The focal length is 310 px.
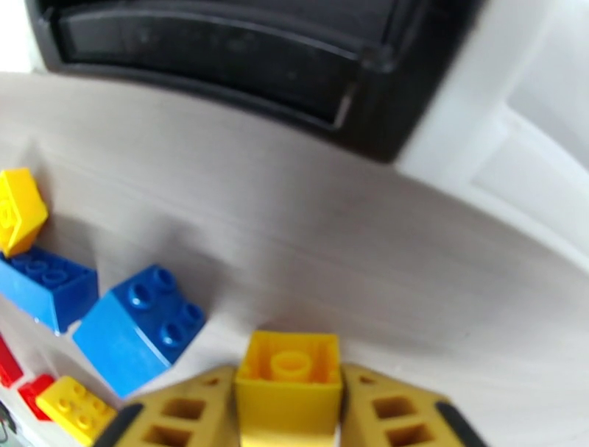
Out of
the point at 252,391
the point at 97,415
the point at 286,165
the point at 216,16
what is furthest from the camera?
the point at 97,415

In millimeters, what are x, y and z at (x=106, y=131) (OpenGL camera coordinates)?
(-76, 39, -104)

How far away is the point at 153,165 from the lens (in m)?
0.103

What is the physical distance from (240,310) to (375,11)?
0.386 feet

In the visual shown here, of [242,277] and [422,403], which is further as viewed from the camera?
[242,277]

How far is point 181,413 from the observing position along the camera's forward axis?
0.070 metres

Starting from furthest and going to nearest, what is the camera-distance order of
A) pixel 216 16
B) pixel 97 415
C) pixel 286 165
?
1. pixel 97 415
2. pixel 286 165
3. pixel 216 16

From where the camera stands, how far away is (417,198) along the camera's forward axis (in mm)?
94

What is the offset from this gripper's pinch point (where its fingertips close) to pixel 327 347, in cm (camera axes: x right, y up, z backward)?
(1.0, 0.9, -0.7)

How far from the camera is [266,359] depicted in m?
0.097

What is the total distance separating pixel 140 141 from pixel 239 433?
109 mm

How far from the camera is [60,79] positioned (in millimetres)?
102

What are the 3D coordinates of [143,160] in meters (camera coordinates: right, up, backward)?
(-0.055, 0.025, -0.103)

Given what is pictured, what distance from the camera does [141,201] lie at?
10.6 centimetres

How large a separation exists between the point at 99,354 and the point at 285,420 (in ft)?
0.226

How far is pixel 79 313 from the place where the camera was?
0.104 meters

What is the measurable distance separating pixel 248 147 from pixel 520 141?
80mm

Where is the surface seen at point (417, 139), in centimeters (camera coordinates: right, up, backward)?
(2.6, 1.8, -5.8)

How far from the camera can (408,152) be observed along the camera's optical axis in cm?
6.2

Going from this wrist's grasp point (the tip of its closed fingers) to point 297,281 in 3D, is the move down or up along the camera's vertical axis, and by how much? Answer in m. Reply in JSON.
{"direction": "up", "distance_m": 0.030}

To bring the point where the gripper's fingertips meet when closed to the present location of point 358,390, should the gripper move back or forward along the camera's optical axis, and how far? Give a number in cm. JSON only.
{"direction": "back", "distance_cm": 1.9}

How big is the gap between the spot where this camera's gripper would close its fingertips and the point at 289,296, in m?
0.029

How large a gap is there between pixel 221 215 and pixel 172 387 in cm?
5.9

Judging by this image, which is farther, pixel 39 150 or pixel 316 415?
pixel 39 150

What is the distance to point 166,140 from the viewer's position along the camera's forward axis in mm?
101

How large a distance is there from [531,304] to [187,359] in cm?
14.9
